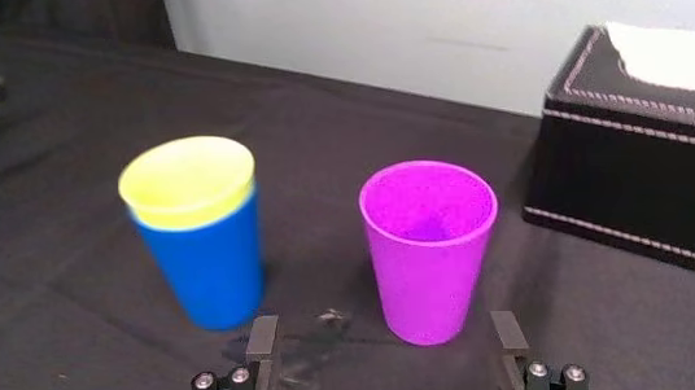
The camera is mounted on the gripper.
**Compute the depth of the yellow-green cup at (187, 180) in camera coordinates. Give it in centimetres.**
28.2

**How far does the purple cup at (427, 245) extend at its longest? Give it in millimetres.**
92

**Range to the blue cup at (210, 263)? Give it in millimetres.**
247

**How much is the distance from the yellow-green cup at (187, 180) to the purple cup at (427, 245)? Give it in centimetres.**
14.2

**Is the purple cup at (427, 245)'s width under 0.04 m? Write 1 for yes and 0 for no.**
0

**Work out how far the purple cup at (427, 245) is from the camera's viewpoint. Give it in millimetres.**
216

